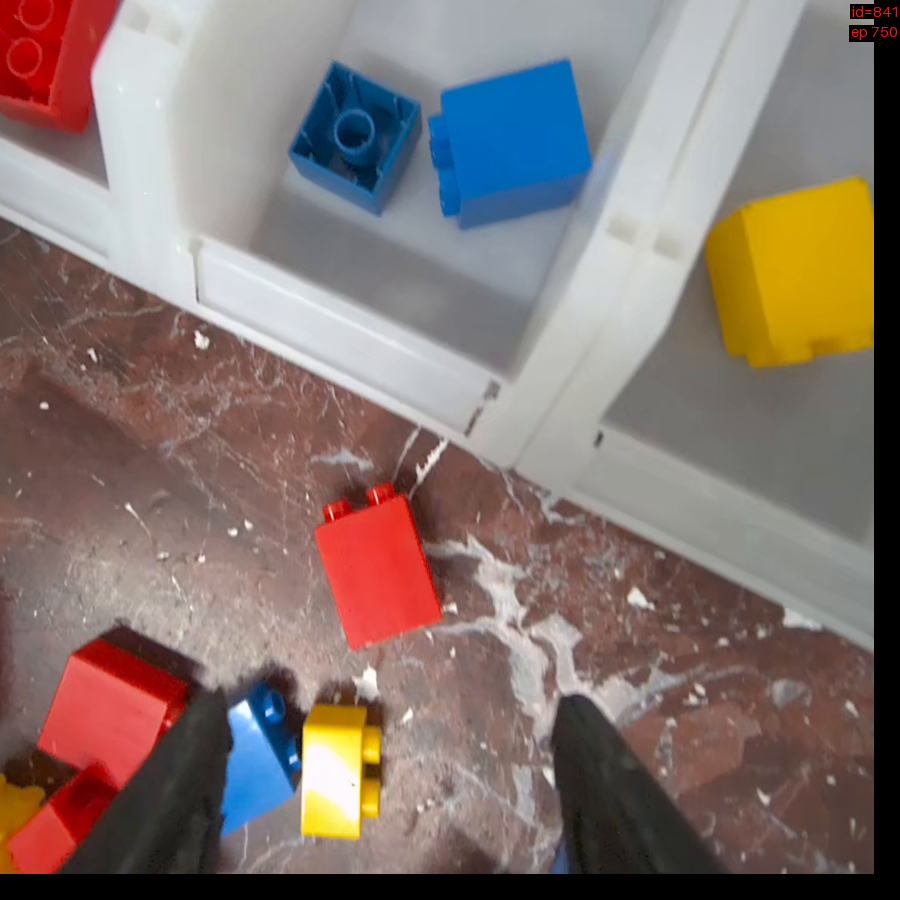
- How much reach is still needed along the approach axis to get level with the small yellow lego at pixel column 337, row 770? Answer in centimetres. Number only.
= 5.6
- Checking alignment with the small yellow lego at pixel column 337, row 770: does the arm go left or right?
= left
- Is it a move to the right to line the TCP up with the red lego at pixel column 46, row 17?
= no
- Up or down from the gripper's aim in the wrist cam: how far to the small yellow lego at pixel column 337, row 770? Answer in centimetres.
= down: 10.2
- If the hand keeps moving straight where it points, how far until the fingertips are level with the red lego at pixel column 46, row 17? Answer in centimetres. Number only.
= 18.5
